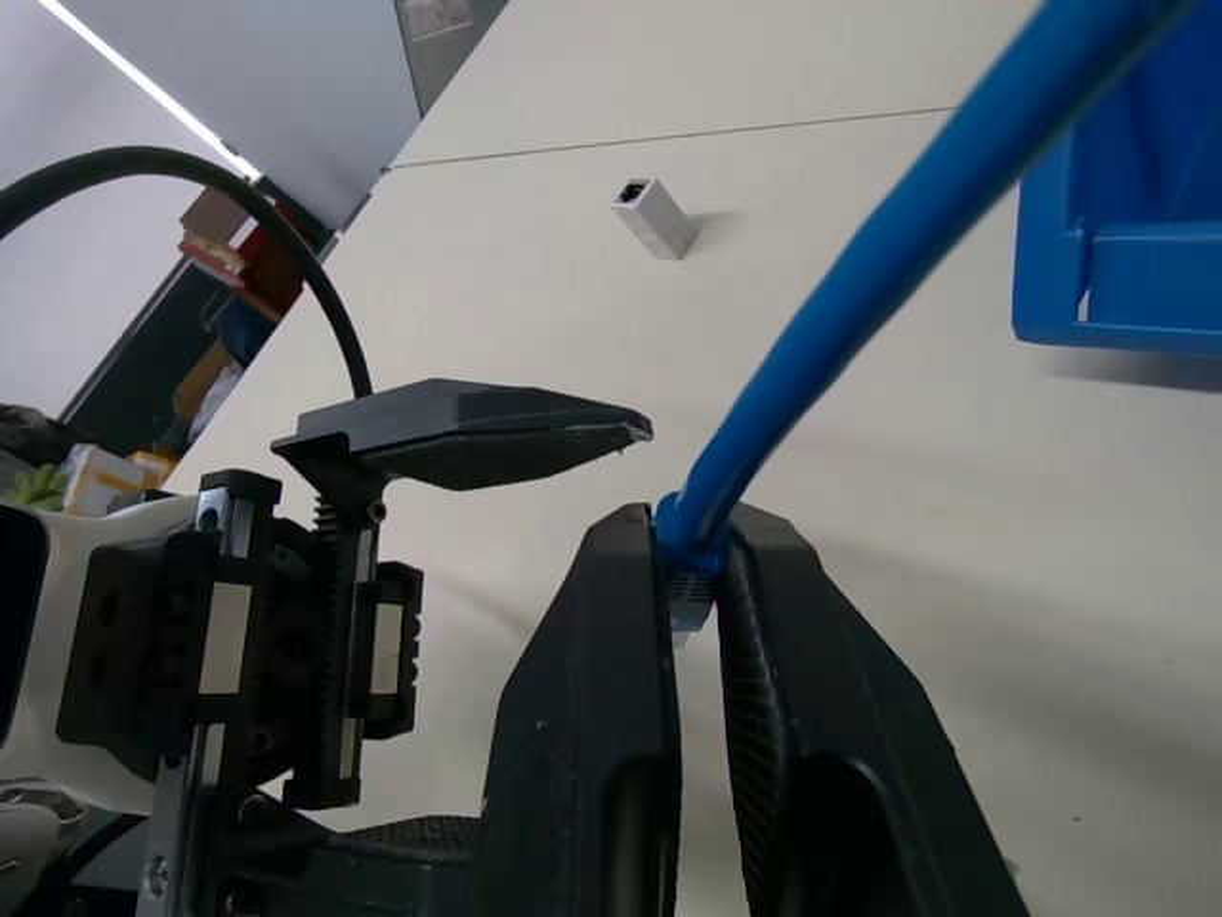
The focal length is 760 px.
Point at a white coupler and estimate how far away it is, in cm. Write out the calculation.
Location: (653, 214)
Endpoints: (623, 187), (688, 249)
Apparent span = √((688 - 623)² + (249 - 187)²) = 90 px
Actual span ≈ 3.9 cm
Distance = focal length · actual span / apparent span = 760 · 3.9 / 90 = 32.9 cm
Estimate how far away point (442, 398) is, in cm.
13.2
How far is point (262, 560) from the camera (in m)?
0.144
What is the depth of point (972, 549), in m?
0.200
